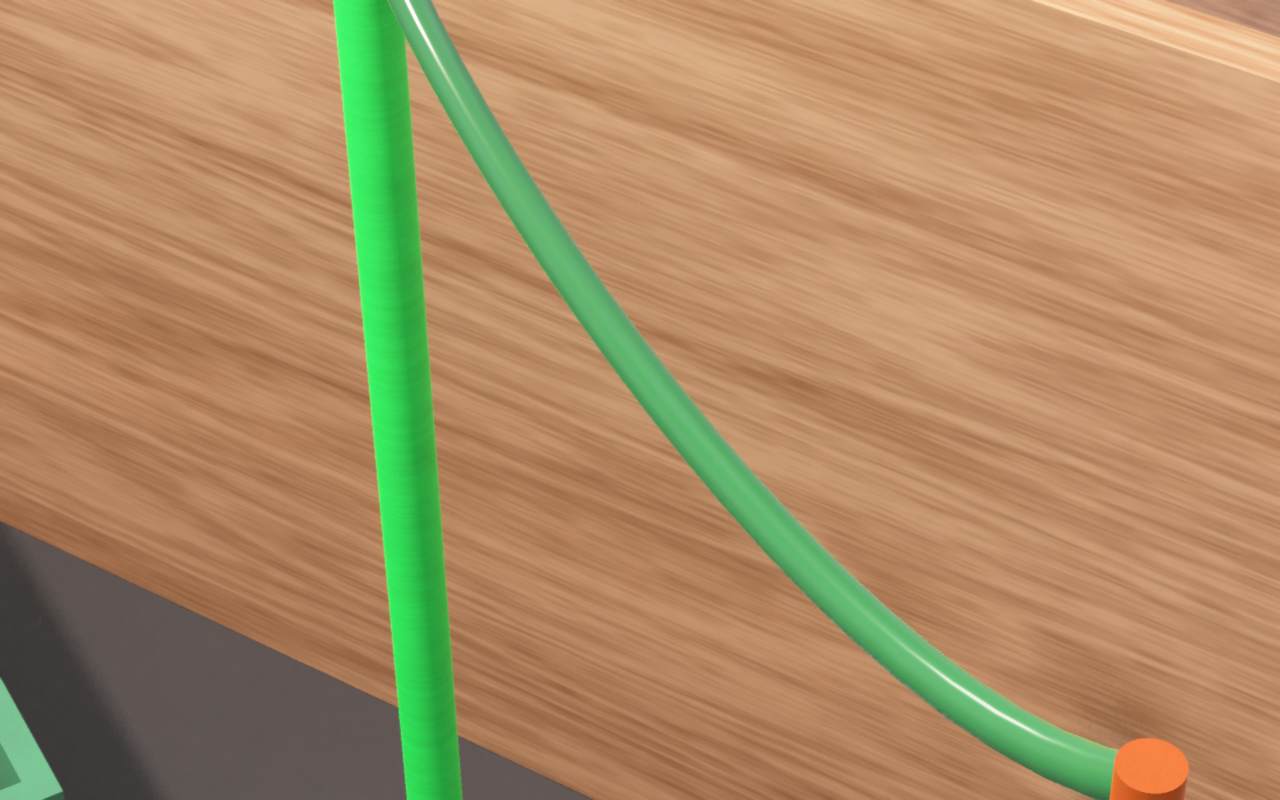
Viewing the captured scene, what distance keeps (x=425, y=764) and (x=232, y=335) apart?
1.174 feet

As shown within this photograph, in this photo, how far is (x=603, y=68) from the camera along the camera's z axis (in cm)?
108.8

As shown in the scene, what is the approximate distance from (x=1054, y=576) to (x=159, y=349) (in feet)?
1.325

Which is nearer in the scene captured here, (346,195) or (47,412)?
(346,195)

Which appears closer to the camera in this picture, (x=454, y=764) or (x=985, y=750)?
(x=454, y=764)

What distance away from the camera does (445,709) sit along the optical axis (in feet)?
3.154

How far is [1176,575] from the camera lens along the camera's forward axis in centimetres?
108.2

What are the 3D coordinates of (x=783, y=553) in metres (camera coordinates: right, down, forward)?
(0.029, 0.031, 0.660)

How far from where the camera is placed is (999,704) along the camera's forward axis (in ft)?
1.964

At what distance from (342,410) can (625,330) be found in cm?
57.9

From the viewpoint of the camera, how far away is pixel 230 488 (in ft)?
4.449

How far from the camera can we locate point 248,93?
1197 millimetres

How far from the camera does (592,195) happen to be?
1.128m

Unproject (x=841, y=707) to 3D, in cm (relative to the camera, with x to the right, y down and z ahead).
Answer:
(7.5, 11.5, 122.1)

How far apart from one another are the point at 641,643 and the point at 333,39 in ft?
0.887

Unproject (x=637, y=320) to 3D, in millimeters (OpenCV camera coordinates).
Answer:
(-1, -28, 1154)

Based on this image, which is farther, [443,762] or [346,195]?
[346,195]

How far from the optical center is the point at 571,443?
1215mm

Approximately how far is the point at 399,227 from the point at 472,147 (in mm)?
91

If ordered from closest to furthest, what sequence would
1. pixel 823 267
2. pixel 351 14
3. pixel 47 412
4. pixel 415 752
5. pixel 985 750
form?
pixel 351 14
pixel 415 752
pixel 823 267
pixel 985 750
pixel 47 412

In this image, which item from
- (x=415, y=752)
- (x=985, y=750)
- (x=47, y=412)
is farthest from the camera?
(x=47, y=412)

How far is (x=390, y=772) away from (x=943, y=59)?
13.09 inches

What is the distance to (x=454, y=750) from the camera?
977 mm
